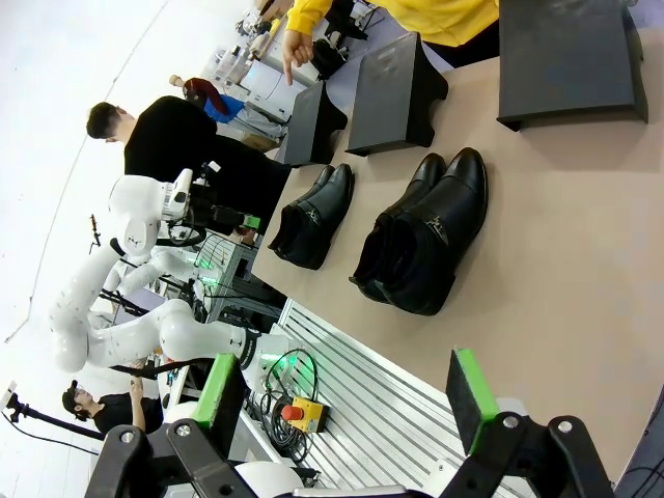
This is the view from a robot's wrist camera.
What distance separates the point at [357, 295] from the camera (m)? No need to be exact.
Its depth is about 0.72 m.
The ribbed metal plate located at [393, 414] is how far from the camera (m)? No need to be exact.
It's 0.71 m away.
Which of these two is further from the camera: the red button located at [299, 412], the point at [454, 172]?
My answer is the red button located at [299, 412].
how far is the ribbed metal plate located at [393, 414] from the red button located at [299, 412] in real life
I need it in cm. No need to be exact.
Looks like 26 cm.
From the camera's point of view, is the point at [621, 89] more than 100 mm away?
yes
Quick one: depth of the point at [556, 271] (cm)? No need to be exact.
That's 40 cm.
